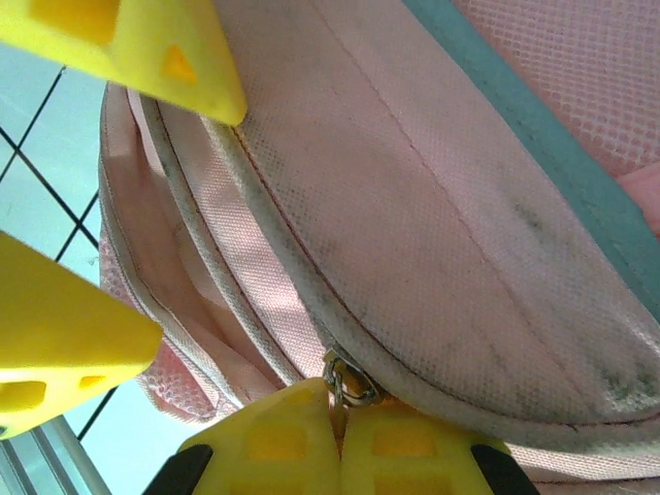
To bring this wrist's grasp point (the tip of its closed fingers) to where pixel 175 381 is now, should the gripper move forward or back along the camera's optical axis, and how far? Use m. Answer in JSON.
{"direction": "forward", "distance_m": 0.047}

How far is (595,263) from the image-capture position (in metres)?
0.07

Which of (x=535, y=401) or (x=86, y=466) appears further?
(x=86, y=466)

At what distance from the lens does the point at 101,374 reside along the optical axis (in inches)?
3.85

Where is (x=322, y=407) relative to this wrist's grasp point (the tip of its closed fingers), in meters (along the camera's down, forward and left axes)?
(-0.006, -0.018, 0.003)

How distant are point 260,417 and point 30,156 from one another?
1.093ft

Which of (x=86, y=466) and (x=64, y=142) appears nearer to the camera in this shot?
(x=86, y=466)

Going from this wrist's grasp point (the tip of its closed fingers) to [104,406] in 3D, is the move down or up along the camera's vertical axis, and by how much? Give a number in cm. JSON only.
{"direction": "down", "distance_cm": 6.1}

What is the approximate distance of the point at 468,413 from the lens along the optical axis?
0.06 meters

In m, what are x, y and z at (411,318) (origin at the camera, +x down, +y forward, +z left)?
(0.011, 0.069, -0.014)

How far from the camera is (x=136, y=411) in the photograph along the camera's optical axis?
23.9 centimetres

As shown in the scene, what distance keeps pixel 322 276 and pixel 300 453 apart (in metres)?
0.03

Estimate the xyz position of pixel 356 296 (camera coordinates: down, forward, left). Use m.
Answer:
(0.008, 0.071, -0.005)

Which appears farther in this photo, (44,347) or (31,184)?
(31,184)

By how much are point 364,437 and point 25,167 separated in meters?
0.35

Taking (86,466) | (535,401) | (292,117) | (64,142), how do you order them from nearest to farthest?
(535,401) → (292,117) → (86,466) → (64,142)

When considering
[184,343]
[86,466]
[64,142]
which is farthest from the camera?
[64,142]

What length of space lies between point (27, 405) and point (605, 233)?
124 mm

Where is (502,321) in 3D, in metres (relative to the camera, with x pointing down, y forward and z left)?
(0.011, 0.067, -0.029)

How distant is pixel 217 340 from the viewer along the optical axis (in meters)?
0.13

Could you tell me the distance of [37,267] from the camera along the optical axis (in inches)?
3.47

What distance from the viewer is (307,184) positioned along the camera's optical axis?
3.15 inches

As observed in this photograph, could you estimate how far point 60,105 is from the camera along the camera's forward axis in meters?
0.30

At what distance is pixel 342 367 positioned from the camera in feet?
0.25

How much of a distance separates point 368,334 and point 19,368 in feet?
0.23

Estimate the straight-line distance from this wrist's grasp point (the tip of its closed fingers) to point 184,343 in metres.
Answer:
0.06

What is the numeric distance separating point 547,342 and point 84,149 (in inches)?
12.31
